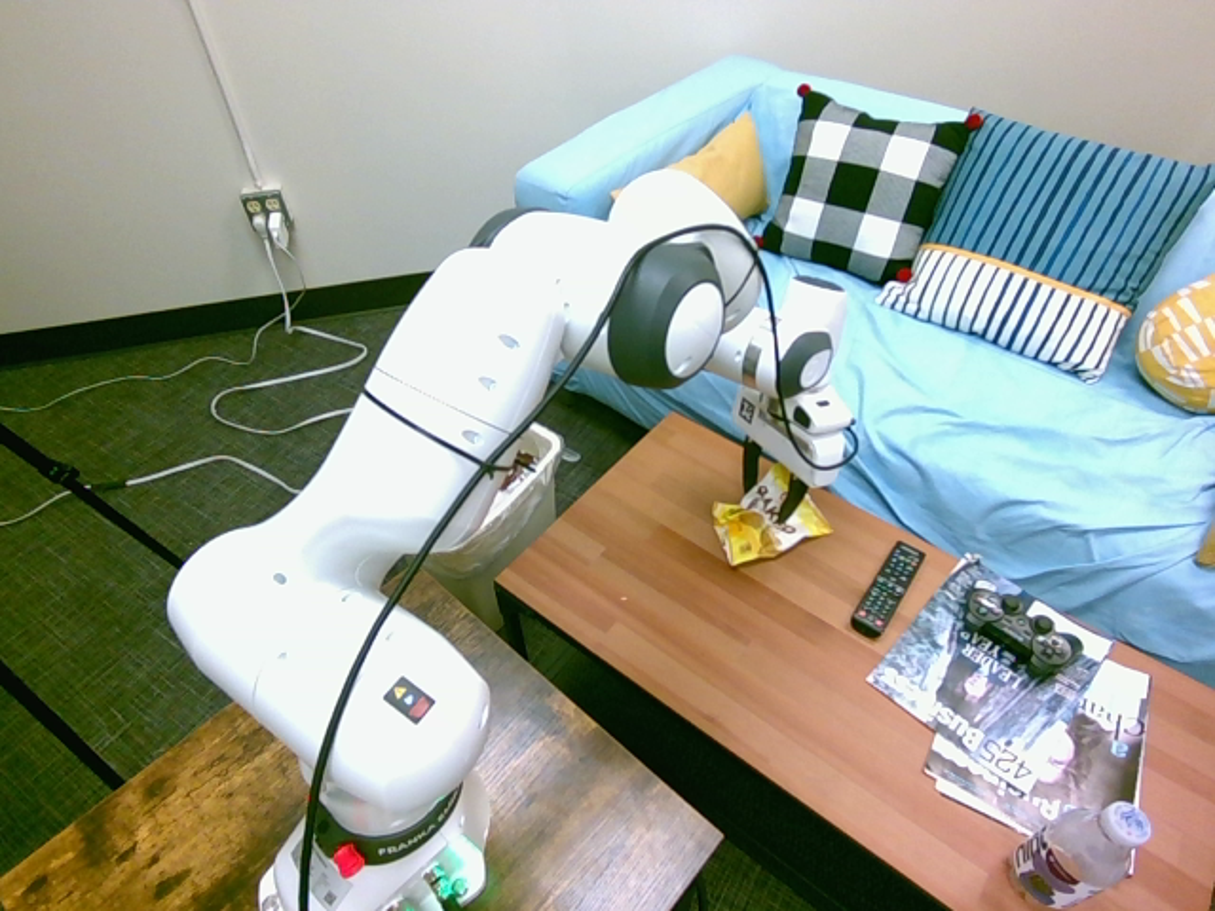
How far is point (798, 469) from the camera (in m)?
0.99
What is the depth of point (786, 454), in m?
1.01
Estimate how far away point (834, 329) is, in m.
0.91
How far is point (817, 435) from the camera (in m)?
0.95
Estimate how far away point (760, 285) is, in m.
0.66
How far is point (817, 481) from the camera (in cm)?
96.3
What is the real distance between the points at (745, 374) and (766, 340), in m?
0.05
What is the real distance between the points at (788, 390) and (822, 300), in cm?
12.0
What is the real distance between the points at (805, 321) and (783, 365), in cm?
6.5
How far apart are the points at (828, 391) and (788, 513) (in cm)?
18.4
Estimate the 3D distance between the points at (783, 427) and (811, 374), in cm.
15.3
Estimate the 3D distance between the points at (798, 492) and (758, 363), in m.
0.24
